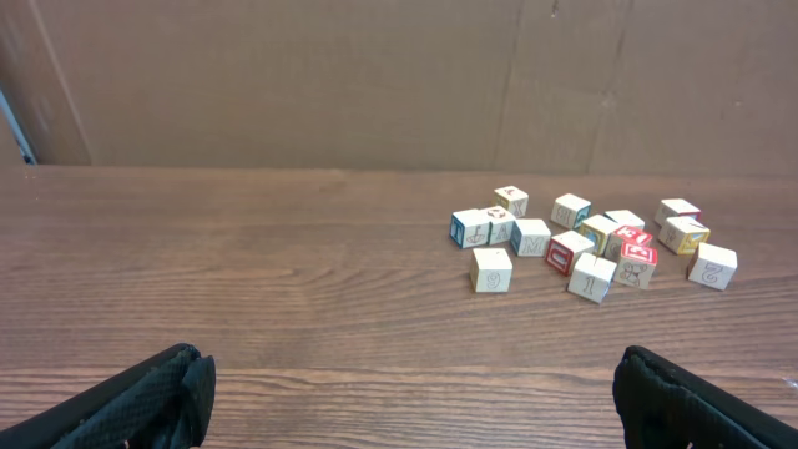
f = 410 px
To grab the lettered cube at (x=569, y=245) from the side while staying clear of the animal cube at (x=713, y=263), approach from its left or right side, camera's view? Left.
If the gripper moves left in the camera's view, relative to the animal cube at (x=713, y=263) is it heading toward it or away from it? Away from it.
